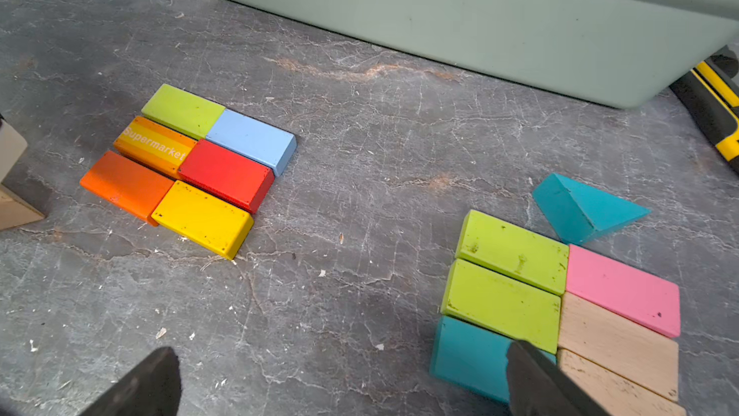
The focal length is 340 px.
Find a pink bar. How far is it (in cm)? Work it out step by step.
Location: (603, 281)
Edges: (615, 313), (633, 268)
Span in pixels = sqrt((633 - 615)^2 + (313 - 268)^2) = 48 px
Actual span ≈ 2.9 cm
Depth = focal length * actual span / span in pixels = 340 * 2.9 / 48 = 20.5 cm
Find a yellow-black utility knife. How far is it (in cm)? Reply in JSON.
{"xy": [730, 119], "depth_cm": 24.5}
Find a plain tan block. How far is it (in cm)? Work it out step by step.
Location: (627, 348)
Edges: (610, 370), (632, 322)
Span in pixels = sqrt((632 - 610)^2 + (370 - 322)^2) = 53 px
Actual span ≈ 2.9 cm
Depth = focal length * actual span / span in pixels = 340 * 2.9 / 53 = 18.6 cm
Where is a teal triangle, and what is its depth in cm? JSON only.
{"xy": [610, 212], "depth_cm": 20.0}
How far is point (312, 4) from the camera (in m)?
0.295
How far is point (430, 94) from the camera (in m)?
0.282
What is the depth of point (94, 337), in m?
0.198
